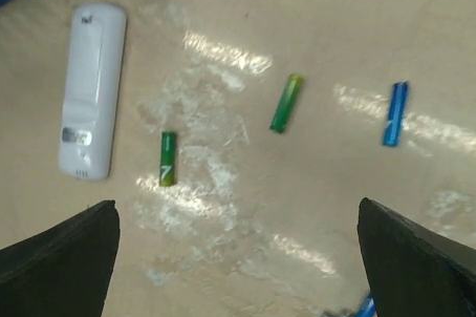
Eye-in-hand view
Counting only the direction the gripper points, the green battery at (294, 84) is ahead of the jaw tips by 14.6 centimetres.
The side-to-side move that centers the gripper on the green battery at (294, 84) is 3.9 centimetres to the right.
The distance between the lens and the blue battery at (402, 89) is 27.3 centimetres.
The horizontal offset in the image from the tool tip to the blue battery at (402, 89) is 10.8 centimetres to the right.
